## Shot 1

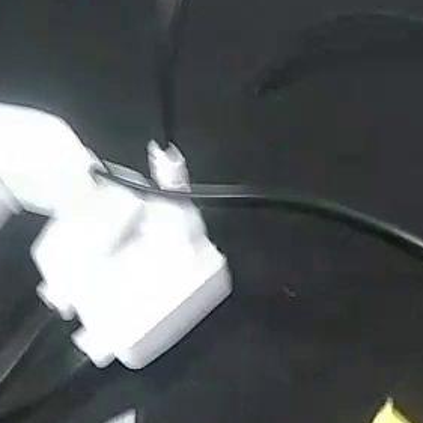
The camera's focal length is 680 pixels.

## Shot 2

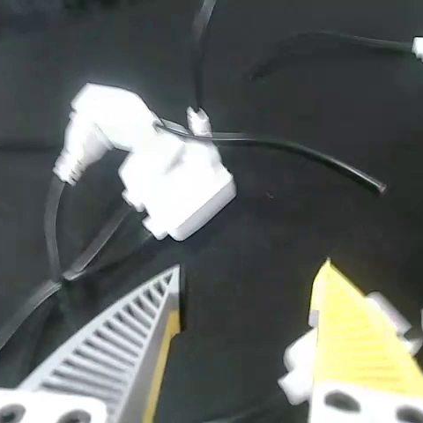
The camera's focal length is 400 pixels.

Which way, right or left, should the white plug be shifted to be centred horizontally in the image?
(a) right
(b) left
(a) right
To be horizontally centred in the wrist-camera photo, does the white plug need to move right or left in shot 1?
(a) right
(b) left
(a) right
